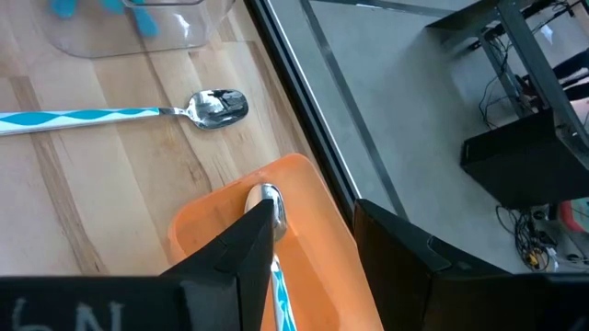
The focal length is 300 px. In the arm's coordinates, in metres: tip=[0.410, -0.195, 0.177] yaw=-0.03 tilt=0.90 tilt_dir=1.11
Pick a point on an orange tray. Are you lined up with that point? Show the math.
Orange tray: at (332, 302)
Where the gripper would land if lowered vertically: (206, 262)
Error right in the picture ≈ 0.128 m
Error up in the picture ≈ -0.030 m
Picture right, in the arm's axes = (cos(yaw), sin(yaw)) = (cos(-0.03), sin(-0.03)) = (1.000, -0.030)
Picture up, in the arm's axes = (-sin(yaw), cos(yaw)) = (0.030, 1.000)
Move = error right · picture right + error up · picture up = 0.128 · (1.000, -0.030) + (-0.030) · (0.030, 1.000) = (0.127, -0.034) m
Target = tip + move = (0.410, -0.195) + (0.127, -0.034) = (0.537, -0.229) m
Distance to move = √(0.127² + (-0.034)²) = 0.131 m
Lined up (within 0.02 m)? 0.131 ≥ 0.02, so no
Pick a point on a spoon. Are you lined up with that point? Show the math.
Spoon: at (217, 106)
Where the gripper would land if lowered vertically: (206, 262)
Error right in the picture ≈ -0.014 m (measured parallel to the ground, though from here the point appears right of the landing spot)
Error up in the picture ≈ 0.136 m
Picture right, in the arm's axes = (cos(yaw), sin(yaw)) = (cos(-0.03), sin(-0.03)) = (1.000, -0.030)
Picture up, in the arm's axes = (-sin(yaw), cos(yaw)) = (0.030, 1.000)
Move = error right · picture right + error up · picture up = -0.014 · (1.000, -0.030) + 0.136 · (0.030, 1.000) = (-0.010, 0.136) m
Target = tip + move = (0.410, -0.195) + (-0.010, 0.136) = (0.400, -0.059) m
Distance to move = √((-0.010)² + 0.136²) = 0.136 m
Lined up (within 0.02 m)? 0.136 ≥ 0.02, so no
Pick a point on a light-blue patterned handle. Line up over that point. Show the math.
Light-blue patterned handle: at (35, 120)
Where the gripper would land if lowered vertically: (206, 262)
Error right in the picture ≈ -0.139 m
Error up in the picture ≈ 0.086 m
Picture right, in the arm's axes = (cos(yaw), sin(yaw)) = (cos(-0.03), sin(-0.03)) = (1.000, -0.030)
Picture up, in the arm's axes = (-sin(yaw), cos(yaw)) = (0.030, 1.000)
Move = error right · picture right + error up · picture up = -0.139 · (1.000, -0.030) + 0.086 · (0.030, 1.000) = (-0.136, 0.090) m
Target = tip + move = (0.410, -0.195) + (-0.136, 0.090) = (0.274, -0.105) m
Distance to move = √((-0.136)² + 0.090²) = 0.163 m
Lined up before the move (within 0.02 m)? 0.163 ≥ 0.02, so no
